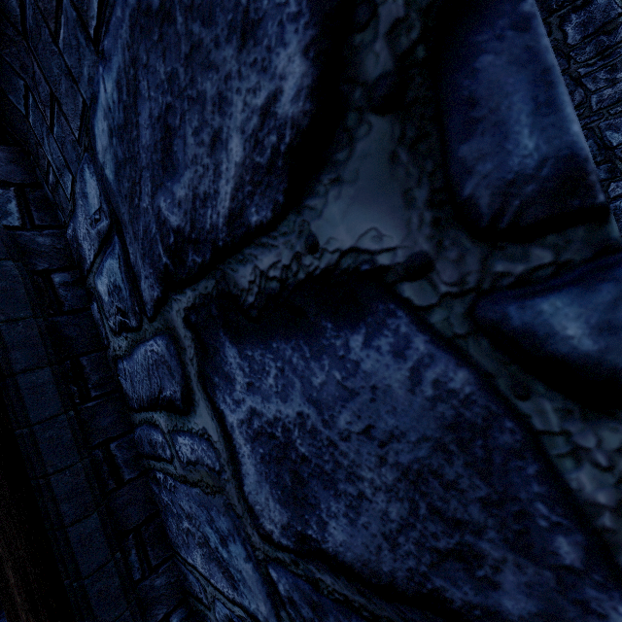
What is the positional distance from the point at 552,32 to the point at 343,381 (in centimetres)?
721

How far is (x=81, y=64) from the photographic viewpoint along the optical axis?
0.77 metres

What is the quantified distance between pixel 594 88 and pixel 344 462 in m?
6.96

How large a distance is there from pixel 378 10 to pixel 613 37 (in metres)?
7.02

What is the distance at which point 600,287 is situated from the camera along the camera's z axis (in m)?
0.28

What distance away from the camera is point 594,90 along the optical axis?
4684 mm

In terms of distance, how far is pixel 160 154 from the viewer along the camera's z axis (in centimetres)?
61

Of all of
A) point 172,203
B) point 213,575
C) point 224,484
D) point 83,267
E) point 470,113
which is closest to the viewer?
point 470,113

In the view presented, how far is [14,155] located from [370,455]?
182 centimetres

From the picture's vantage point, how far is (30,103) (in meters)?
1.09

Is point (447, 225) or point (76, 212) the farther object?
point (76, 212)

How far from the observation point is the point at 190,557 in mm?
1142

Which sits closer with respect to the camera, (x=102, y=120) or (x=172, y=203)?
(x=172, y=203)

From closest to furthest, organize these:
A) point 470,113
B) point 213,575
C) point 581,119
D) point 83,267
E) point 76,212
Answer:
point 470,113
point 213,575
point 76,212
point 83,267
point 581,119

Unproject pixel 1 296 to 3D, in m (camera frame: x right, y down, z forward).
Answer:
(-1.08, -0.05, 1.08)

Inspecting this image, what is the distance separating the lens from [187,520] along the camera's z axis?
107cm

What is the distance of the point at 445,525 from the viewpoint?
348 millimetres

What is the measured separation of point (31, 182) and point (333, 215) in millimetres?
1618

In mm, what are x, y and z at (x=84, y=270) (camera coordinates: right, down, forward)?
(-938, -167, 1286)

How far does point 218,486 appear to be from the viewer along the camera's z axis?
2.61 ft

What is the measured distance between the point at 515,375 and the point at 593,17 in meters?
7.28

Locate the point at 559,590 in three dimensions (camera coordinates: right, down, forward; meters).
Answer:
(0.24, 0.27, 0.30)

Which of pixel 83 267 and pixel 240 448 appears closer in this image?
pixel 240 448
